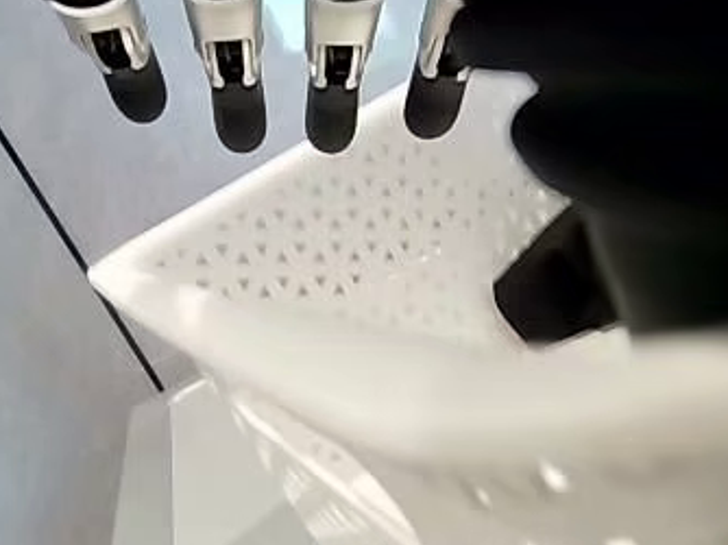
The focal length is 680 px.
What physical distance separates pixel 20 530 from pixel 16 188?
0.27 m

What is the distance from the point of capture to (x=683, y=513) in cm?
11.7

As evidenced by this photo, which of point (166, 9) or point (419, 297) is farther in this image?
point (166, 9)

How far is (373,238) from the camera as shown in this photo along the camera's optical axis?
0.31 meters

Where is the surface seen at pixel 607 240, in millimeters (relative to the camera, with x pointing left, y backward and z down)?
(-31, -93, -4)

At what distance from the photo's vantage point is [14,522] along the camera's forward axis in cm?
52.4

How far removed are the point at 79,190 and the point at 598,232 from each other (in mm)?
483

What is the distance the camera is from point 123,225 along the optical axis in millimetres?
515

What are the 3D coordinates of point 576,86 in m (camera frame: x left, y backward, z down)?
(-0.023, -0.077, -0.021)

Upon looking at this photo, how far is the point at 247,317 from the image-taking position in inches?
5.53

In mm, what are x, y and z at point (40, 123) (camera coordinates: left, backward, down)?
(243, -489, -112)

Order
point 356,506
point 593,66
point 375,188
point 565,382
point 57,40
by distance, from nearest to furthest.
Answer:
point 593,66, point 565,382, point 356,506, point 375,188, point 57,40

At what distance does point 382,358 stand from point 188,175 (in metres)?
0.43

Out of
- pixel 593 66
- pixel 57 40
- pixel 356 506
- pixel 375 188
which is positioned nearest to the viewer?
pixel 593 66

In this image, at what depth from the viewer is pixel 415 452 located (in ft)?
0.38

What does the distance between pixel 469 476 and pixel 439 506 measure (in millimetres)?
14

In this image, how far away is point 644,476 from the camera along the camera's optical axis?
115mm

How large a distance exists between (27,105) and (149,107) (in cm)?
36.2

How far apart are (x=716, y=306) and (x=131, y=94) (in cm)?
14.8

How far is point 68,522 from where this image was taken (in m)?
0.53

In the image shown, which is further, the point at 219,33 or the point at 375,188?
the point at 375,188

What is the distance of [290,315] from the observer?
5.30 inches

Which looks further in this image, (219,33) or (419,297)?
(419,297)
